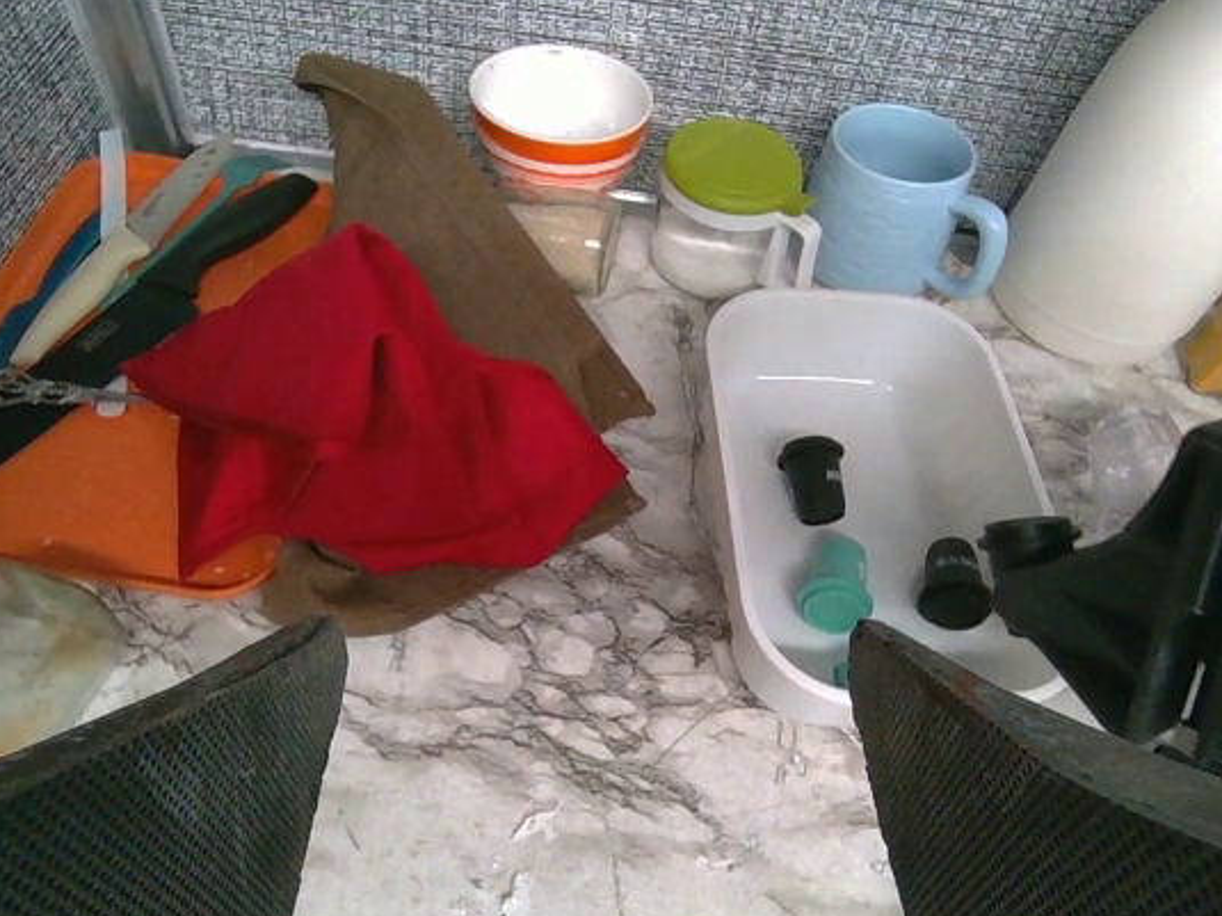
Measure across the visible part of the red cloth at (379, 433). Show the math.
Actual size ≈ 18.7 cm
Endpoints: (178, 559), (498, 359)
Apparent size = √((498 − 178)² + (559 − 359)²) = 377 px
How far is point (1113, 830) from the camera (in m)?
0.07
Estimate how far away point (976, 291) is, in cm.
55.6
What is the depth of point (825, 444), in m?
0.48
